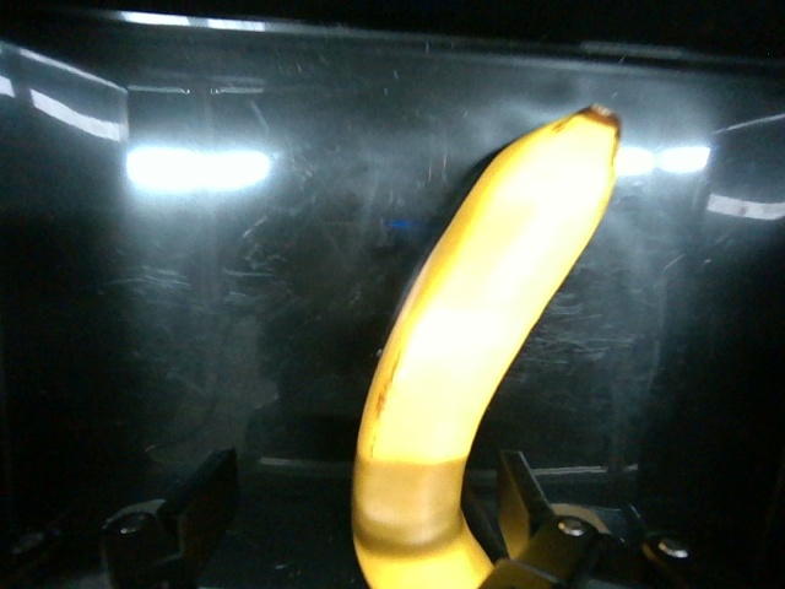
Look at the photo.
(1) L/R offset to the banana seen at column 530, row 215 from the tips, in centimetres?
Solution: Right by 4.5 cm.
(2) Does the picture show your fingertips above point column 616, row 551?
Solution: Yes.
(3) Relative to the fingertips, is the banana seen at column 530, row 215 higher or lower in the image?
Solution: Higher.
